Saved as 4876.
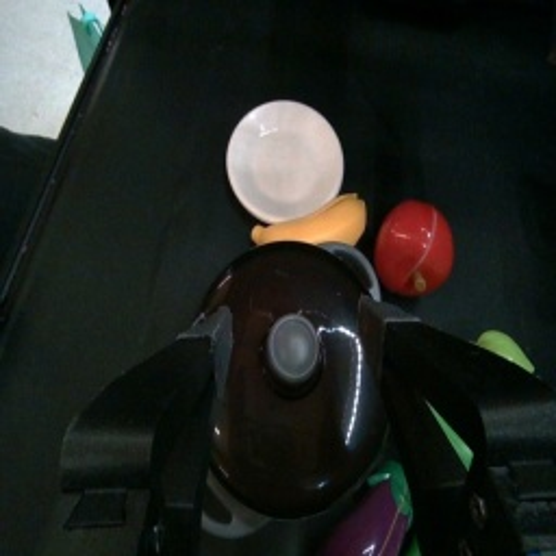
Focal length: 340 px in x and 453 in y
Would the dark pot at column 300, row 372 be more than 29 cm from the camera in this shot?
no

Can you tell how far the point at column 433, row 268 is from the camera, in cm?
24.0 cm

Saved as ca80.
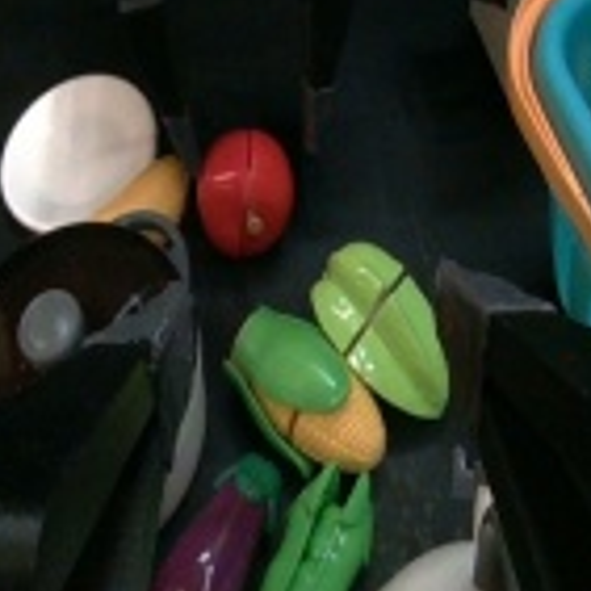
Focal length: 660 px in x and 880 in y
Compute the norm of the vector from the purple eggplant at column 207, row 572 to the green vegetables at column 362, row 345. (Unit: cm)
10.3 cm

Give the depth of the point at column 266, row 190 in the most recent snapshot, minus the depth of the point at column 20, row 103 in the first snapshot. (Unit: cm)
-89.9 cm

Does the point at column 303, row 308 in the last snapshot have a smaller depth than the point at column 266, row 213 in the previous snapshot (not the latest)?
no

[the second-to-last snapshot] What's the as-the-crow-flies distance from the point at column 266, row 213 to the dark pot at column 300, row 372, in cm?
14.2 cm

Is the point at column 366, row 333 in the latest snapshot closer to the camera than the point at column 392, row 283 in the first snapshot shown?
no

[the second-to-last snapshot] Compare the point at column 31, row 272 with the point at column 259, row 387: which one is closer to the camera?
the point at column 259, row 387

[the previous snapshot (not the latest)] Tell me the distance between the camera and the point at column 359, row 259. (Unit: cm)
22.7 cm

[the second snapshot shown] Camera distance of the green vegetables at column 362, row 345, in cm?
31.6 cm

